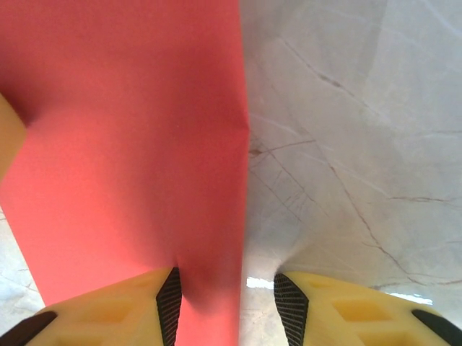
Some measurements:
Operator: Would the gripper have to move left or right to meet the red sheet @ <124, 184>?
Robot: The answer is left.
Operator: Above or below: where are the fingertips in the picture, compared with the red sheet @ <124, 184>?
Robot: The fingertips appear below the red sheet @ <124, 184> in the picture.
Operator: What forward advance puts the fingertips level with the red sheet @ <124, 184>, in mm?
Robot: 6 millimeters from the fingertips.
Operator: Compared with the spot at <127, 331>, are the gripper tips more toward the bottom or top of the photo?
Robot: The gripper tips are closer to the top edge than the spot at <127, 331>.
